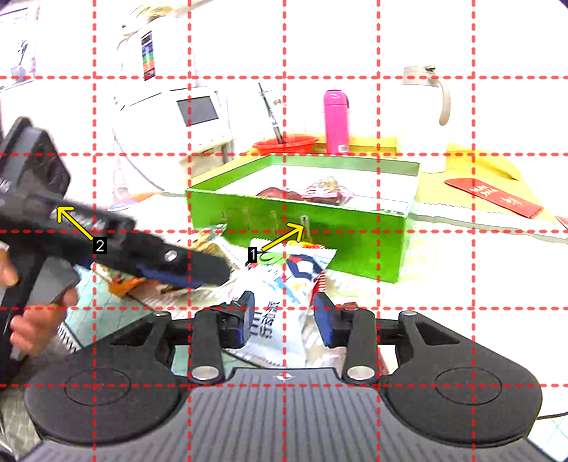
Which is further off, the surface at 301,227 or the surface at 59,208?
surface at 301,227
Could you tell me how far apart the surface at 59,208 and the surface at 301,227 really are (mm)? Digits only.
203
